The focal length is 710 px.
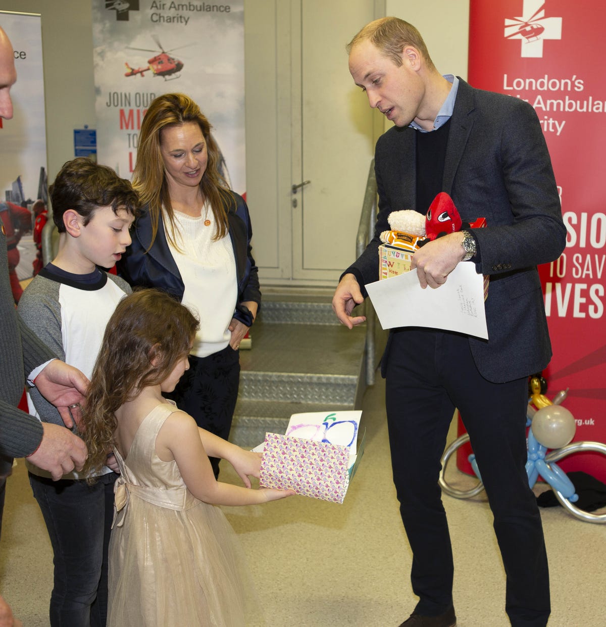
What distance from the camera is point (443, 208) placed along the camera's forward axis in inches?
68.5

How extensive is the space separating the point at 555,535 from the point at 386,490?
819 mm

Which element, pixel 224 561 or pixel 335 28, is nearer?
pixel 224 561

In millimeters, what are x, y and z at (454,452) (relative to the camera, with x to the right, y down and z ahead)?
(823, 753, 3828)

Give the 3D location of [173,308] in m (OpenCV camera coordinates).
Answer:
(-0.32, -0.01, 1.75)

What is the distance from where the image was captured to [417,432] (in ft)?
6.99

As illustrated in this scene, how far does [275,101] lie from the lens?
607 cm

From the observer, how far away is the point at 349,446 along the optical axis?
1566 mm

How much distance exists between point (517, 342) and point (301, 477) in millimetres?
734

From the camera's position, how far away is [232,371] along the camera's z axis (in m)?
2.45

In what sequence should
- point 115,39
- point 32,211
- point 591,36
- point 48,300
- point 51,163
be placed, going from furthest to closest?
point 51,163 > point 115,39 > point 32,211 > point 591,36 > point 48,300

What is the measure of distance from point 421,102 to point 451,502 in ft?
6.73

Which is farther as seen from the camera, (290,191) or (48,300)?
(290,191)

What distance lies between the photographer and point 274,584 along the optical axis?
2.69 metres

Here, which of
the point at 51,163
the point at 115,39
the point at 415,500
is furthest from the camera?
the point at 51,163

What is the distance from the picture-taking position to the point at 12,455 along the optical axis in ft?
4.64

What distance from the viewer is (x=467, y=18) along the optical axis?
3771 mm

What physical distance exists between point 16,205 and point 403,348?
3.28m

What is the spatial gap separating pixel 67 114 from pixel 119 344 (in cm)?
532

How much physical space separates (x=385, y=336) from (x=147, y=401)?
13.5ft

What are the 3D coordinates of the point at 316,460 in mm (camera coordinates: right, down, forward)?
(30, 320, 1545)

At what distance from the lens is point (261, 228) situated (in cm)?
630

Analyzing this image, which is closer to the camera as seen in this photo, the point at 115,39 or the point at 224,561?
the point at 224,561
